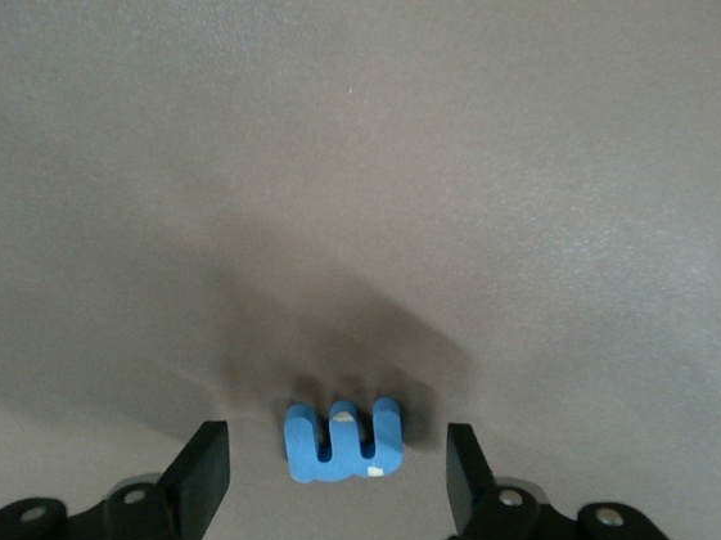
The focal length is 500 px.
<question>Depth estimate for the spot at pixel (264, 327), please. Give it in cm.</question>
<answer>14.9 cm</answer>
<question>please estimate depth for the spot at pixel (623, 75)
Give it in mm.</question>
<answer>131 mm</answer>
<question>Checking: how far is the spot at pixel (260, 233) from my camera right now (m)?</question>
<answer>0.142 m</answer>
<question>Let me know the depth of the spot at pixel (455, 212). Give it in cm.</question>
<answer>14.0 cm</answer>
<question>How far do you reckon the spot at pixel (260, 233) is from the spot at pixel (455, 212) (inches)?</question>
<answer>2.2 in</answer>
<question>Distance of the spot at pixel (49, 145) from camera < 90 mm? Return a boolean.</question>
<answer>false</answer>
